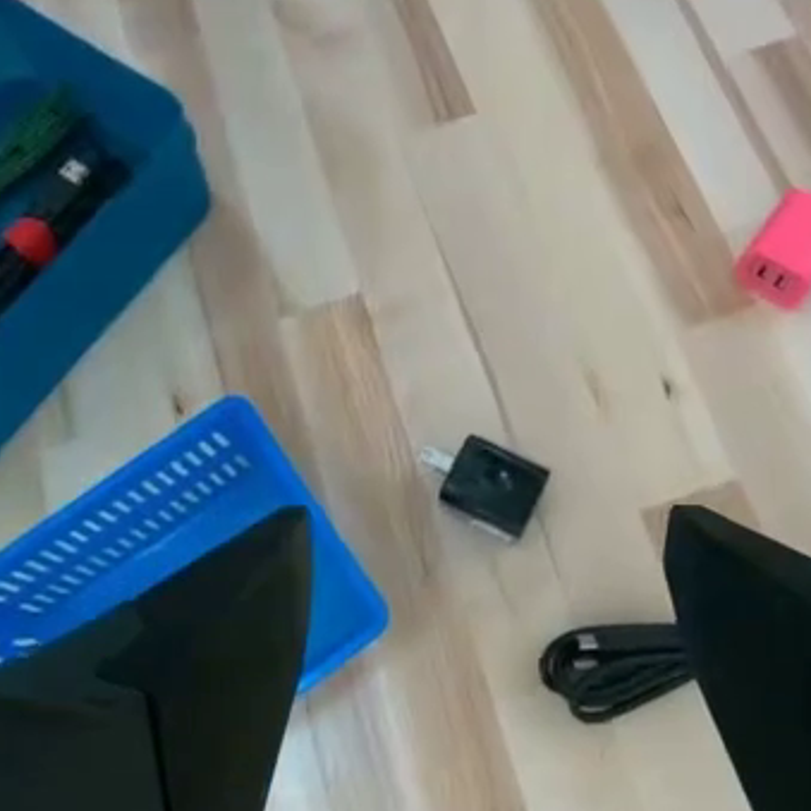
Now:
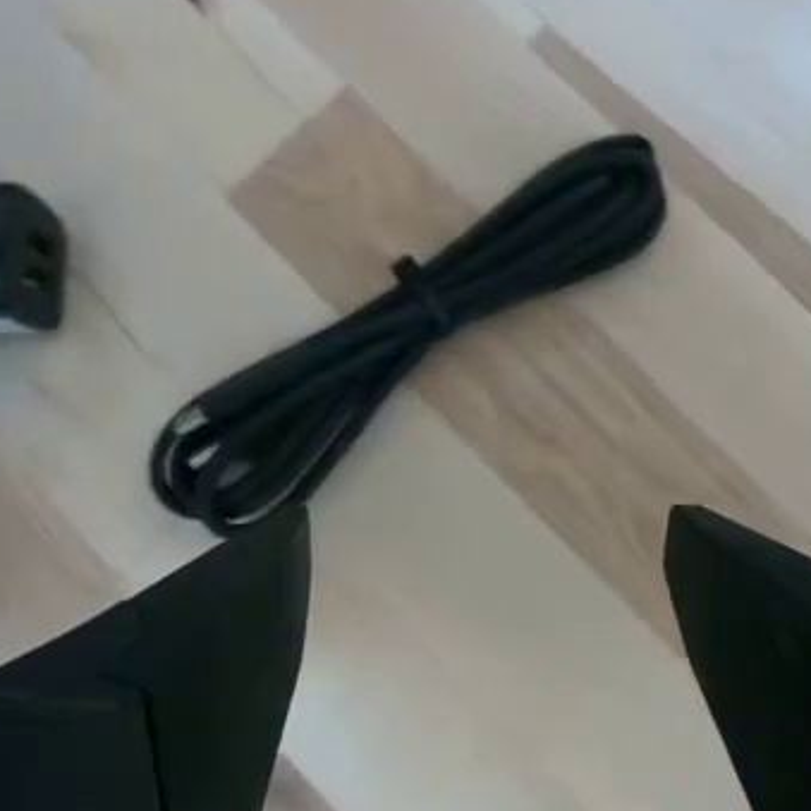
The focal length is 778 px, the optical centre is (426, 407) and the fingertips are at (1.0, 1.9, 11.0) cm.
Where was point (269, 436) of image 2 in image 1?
[625, 673]
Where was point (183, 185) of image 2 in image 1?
[618, 496]
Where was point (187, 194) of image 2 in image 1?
[619, 503]
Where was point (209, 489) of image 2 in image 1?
[581, 685]
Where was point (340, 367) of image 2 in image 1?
[677, 652]
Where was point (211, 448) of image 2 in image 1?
[590, 662]
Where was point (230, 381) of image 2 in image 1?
[614, 628]
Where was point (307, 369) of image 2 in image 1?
[659, 648]
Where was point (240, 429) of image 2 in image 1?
[614, 662]
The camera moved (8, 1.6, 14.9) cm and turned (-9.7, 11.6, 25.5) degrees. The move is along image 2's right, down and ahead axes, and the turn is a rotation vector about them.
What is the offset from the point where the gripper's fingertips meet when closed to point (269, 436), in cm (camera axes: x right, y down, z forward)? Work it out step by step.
Same point in image 1: (625, 673)
Lens distortion: small
Without the rotation = (625, 673) rotated by (9.7, -11.6, -25.5) degrees = (524, 460)
Shift in x = 524 - 269 = 255 px
Pixels from centre = 524 - 426 = 98 px
Depth = (focal length · move right - pixels from centre · move ahead) / shift = (778 · 8 - 98 · 14.9) / 255 = (6224 - 1460.2) / 255 = 4763.8 / 255 = 18.7 cm
Right of the camera = (x - centre x) · depth / focal length = (269 - 426) · 18.7 / 778 = -3.8 cm
Down from the camera = (y - centre y) · depth / focal length = (436 - 407) · 18.7 / 778 = 0.7 cm
From the fingertips = (right, down, depth) - fingertips = (-3.8, 0.7, 18.7) - (1.0, 1.9, 11.0) = (-4.8, -1.2, 7.7) cm
Would closing now pinch that exact spot? no
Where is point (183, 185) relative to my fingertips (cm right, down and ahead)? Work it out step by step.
Same point in image 1: (618, 496)
Lens distortion: small
Without the rotation = (618, 496) rotated by (9.7, -11.6, -25.5) degrees = (452, 312)
Shift in x = 452 - 183 = 269 px
Pixels from centre = 452 - 426 = 26 px
Depth = (focal length · move right - pixels from centre · move ahead) / shift = (778 · 8 - 26 · 14.9) / 269 = (6224 - 387.4) / 269 = 5836.6 / 269 = 21.7 cm
Right of the camera = (x - centre x) · depth / focal length = (183 - 426) · 21.7 / 778 = -6.8 cm
Down from the camera = (y - centre y) · depth / focal length = (185 - 407) · 21.7 / 778 = -6.2 cm
From the fingertips = (right, down, depth) - fingertips = (-6.8, -6.2, 21.7) - (1.0, 1.9, 11.0) = (-7.8, -8.1, 10.7) cm
Would closing now pinch that exact spot? no
